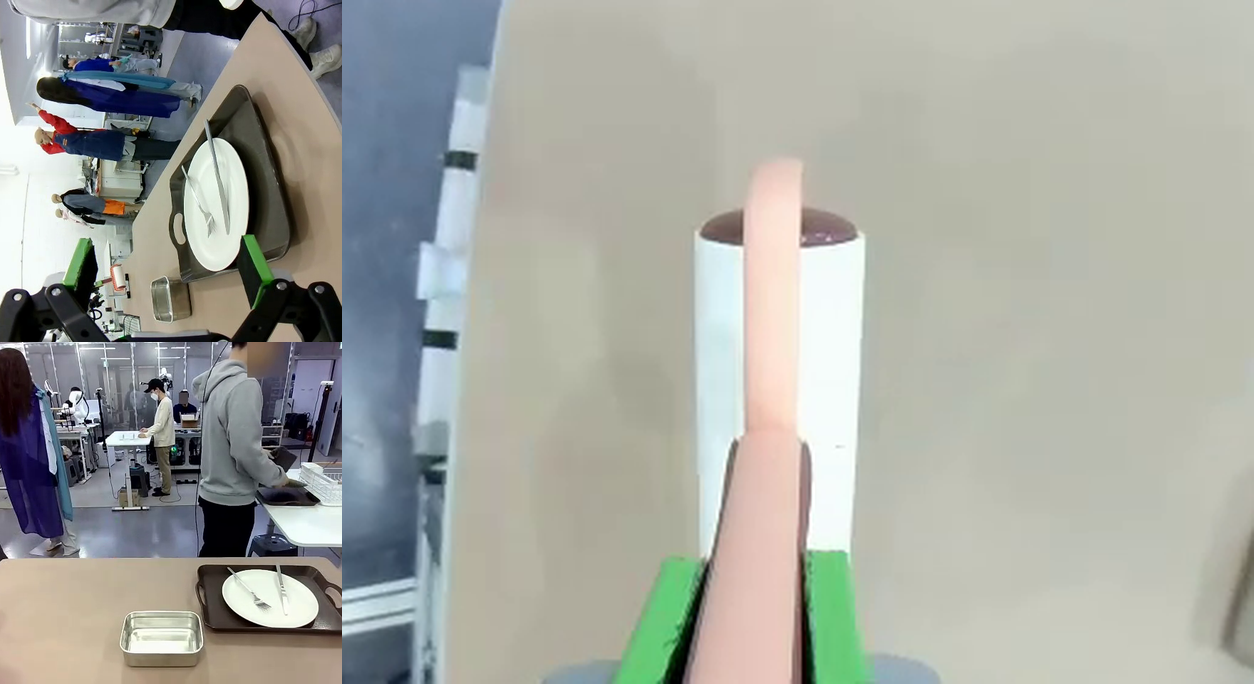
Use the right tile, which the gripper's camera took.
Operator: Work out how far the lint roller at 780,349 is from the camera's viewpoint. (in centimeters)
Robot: 18.3
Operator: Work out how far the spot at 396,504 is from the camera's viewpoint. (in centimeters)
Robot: 103.2
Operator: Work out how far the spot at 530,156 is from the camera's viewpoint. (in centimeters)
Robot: 28.5
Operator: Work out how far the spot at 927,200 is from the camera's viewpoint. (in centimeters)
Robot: 36.9
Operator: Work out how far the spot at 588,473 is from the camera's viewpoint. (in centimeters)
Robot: 31.3
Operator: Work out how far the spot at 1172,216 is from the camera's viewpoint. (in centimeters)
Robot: 45.4
